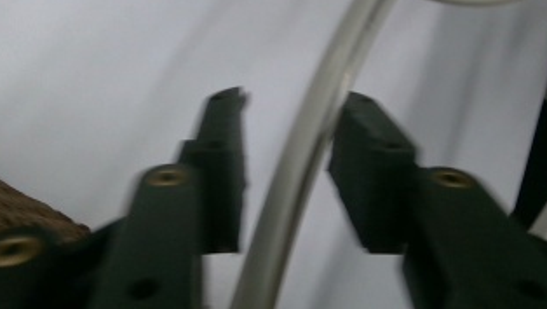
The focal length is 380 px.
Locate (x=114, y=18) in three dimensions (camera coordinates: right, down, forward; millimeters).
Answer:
(-127, -108, 298)

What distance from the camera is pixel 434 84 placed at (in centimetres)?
30.5

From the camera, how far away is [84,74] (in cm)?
27.9

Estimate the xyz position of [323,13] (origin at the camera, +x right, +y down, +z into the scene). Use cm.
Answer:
(4.1, -11.8, 31.8)

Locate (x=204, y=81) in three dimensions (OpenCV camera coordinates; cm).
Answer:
(-5.2, -5.5, 28.7)

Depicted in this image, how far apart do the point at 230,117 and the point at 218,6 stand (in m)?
0.239

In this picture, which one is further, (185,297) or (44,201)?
(44,201)

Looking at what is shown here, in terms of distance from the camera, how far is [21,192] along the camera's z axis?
0.794 ft

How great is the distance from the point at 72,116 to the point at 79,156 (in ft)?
0.104

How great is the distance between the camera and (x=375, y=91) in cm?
29.7

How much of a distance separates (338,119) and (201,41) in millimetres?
218

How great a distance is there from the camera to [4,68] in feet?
0.900

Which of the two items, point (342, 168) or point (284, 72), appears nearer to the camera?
point (342, 168)

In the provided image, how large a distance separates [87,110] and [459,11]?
316mm

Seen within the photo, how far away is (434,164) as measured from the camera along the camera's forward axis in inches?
11.06

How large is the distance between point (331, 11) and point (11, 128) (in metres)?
0.261

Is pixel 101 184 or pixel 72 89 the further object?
pixel 72 89

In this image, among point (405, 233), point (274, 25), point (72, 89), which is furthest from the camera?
point (274, 25)

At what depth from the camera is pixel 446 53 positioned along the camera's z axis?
12.42 inches

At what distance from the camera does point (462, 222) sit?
6.7cm

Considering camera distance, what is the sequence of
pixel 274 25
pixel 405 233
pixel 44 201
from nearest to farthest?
pixel 405 233, pixel 44 201, pixel 274 25

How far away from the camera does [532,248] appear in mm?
61

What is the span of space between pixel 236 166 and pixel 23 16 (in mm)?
296
